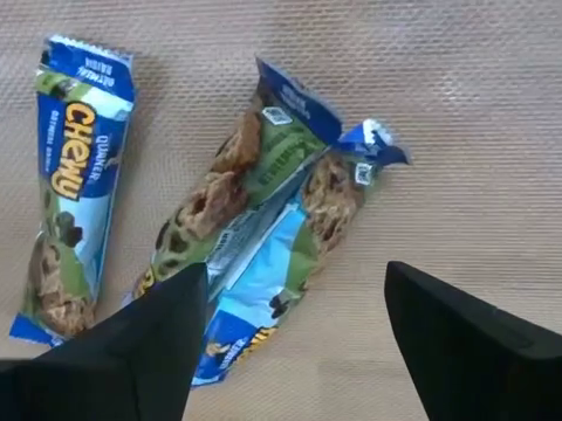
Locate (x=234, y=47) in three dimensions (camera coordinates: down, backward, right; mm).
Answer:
(-57, -131, -16)

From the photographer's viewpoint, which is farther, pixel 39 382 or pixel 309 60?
pixel 309 60

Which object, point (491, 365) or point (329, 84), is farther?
point (329, 84)

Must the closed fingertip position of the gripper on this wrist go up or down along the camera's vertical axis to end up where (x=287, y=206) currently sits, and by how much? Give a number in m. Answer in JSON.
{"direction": "up", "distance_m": 0.020}

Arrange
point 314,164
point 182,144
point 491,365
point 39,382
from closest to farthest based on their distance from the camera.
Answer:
point 39,382 < point 491,365 < point 314,164 < point 182,144

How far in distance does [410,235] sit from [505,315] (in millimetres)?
84

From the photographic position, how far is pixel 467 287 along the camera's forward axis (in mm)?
164

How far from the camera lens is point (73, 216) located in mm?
135

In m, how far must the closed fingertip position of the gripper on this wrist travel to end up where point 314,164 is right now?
0.04

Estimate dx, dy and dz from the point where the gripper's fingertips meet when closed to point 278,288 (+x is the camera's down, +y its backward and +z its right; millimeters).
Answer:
(10, -32, -6)

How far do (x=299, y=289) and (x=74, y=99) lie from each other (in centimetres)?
10.3

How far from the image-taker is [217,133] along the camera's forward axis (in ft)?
0.47

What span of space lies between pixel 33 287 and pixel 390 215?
0.15 m

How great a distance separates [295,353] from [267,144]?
10.9 cm

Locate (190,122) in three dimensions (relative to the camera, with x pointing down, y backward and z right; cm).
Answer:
(-3.4, -14.2, -3.4)

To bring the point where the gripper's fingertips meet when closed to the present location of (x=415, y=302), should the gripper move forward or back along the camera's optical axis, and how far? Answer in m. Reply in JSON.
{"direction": "back", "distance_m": 0.021}

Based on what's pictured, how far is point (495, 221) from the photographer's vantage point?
15.2 cm

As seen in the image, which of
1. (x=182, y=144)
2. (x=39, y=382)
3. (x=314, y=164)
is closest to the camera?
(x=39, y=382)

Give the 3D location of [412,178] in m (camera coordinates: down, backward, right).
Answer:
(-0.012, -0.147, 0.050)

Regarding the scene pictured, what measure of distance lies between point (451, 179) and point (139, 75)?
0.402ft

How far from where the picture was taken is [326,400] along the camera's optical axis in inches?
7.68

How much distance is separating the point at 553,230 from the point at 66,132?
0.18m

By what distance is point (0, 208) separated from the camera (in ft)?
0.52

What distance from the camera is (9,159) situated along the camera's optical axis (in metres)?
0.15

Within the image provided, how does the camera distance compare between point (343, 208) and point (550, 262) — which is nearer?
point (343, 208)

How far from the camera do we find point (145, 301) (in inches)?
3.10

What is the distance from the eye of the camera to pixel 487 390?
0.07 metres
